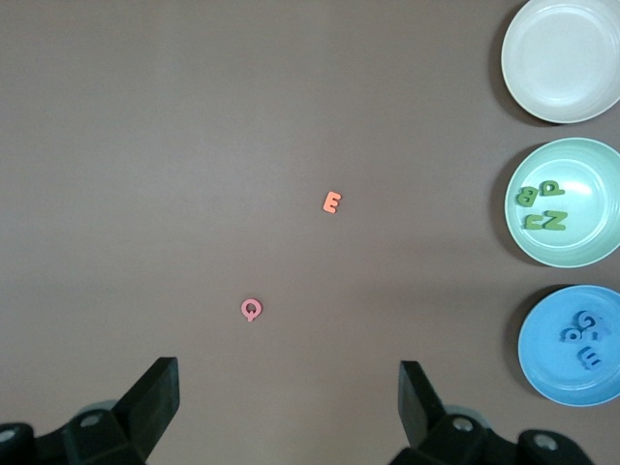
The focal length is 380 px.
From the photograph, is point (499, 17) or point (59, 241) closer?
point (499, 17)

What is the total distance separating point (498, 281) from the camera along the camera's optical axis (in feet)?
2.00

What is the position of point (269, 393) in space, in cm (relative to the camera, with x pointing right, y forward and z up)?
(-7.5, 64.6, -27.1)

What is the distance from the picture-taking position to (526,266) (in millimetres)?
604

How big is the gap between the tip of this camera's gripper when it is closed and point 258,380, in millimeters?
522

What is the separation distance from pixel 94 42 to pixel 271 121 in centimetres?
31.9

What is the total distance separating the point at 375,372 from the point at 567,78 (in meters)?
0.56

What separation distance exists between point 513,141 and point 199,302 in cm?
57.6

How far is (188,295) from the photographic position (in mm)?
638

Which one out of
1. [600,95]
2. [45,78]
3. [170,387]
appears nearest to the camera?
[170,387]

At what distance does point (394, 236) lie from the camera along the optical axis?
611mm

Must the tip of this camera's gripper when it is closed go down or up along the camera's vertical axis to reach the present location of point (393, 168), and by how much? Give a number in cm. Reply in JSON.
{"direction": "up", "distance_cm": 17.2}

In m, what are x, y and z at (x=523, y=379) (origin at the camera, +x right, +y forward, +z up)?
(0.351, 0.621, -0.238)

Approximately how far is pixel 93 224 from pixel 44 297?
0.16 metres

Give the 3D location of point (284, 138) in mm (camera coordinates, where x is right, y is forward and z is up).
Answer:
(-46, 606, 159)

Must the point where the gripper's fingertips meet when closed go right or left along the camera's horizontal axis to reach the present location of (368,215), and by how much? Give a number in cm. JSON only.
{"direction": "right", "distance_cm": 10.0}

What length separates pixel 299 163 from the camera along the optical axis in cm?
60.8

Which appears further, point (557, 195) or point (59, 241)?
point (59, 241)

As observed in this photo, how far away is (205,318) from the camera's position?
2.099 feet

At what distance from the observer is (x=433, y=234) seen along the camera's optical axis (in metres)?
0.61

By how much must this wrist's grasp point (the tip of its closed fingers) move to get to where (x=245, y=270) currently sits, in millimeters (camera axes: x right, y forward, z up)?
(-102, 465, 6)

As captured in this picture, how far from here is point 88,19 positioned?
605 mm

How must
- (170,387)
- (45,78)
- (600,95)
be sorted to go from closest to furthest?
1. (170,387)
2. (600,95)
3. (45,78)

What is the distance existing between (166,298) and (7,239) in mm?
296

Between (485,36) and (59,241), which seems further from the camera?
(59,241)

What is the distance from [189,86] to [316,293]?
1.298 ft

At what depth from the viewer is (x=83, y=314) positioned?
65.0cm
